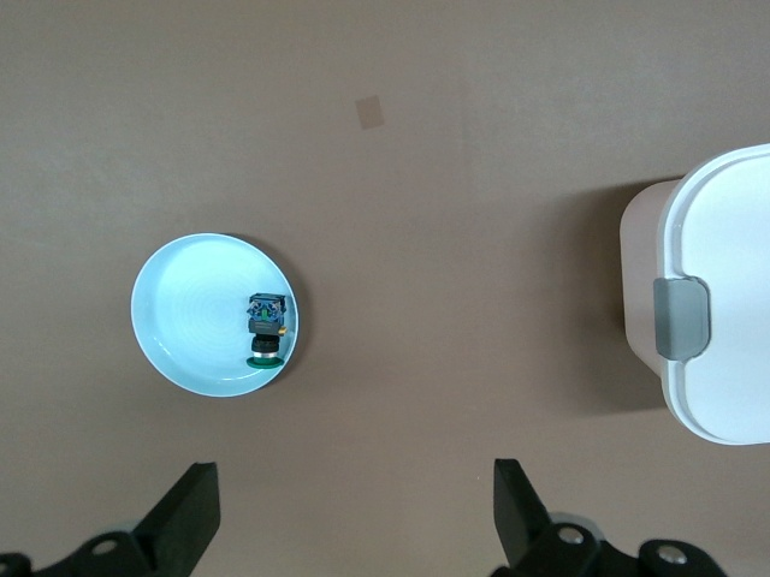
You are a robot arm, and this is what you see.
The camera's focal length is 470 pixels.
To be in line with the light blue plate at pixel x=181, y=331, the fingertips should slide 228 mm left.
The gripper's remaining advance to be level with the light blue plate at pixel x=181, y=331 is 368 mm.
